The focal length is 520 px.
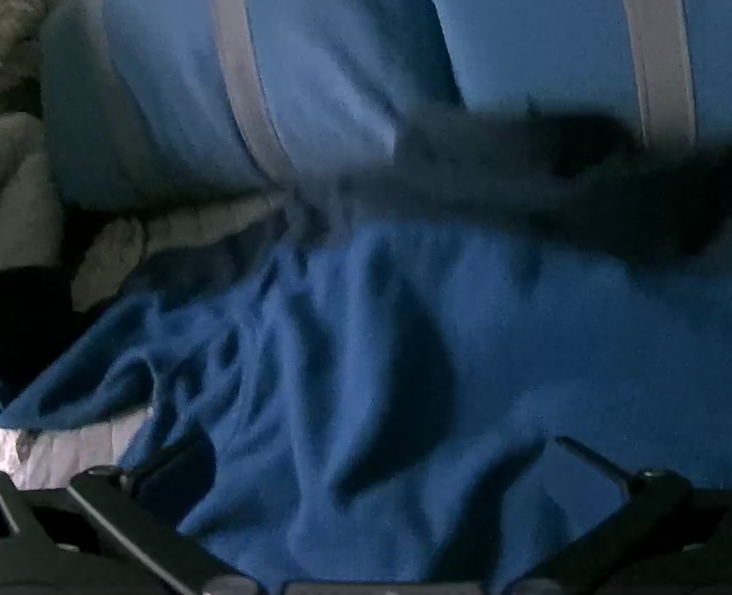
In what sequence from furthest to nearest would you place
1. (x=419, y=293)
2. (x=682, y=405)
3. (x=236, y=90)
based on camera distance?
(x=236, y=90)
(x=419, y=293)
(x=682, y=405)

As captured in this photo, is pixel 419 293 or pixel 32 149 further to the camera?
pixel 32 149

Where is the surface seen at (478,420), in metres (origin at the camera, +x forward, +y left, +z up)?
(0.271, -0.060, -0.066)

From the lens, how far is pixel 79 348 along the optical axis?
1.744 feet

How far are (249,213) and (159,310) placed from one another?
144 millimetres

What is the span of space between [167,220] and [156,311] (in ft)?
0.529

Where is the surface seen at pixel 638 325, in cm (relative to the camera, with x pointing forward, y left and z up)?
(25.6, -14.8, -1.4)

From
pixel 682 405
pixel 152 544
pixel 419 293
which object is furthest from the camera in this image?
pixel 419 293

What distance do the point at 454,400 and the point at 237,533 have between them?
15.3 cm

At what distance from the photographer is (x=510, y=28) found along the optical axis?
33.5 cm

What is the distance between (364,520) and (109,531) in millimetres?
201

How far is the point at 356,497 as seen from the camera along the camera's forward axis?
0.857 ft

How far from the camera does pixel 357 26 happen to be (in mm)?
383

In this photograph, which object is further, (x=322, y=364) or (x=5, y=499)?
(x=322, y=364)

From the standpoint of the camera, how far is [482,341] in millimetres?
292

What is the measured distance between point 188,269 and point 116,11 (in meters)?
0.309

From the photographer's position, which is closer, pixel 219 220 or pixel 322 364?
pixel 322 364

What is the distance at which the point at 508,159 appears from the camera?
0.321m

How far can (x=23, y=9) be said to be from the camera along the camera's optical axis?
53.7cm

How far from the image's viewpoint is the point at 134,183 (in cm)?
57.9

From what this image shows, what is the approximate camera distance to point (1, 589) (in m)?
0.046

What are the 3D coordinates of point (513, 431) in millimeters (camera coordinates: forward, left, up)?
(258, -77, -70)

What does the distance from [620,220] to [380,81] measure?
223 mm
